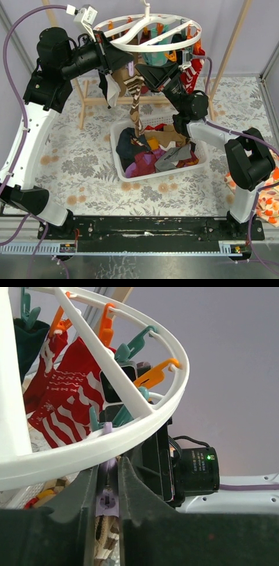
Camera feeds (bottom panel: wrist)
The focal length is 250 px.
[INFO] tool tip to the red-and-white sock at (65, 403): 168 mm
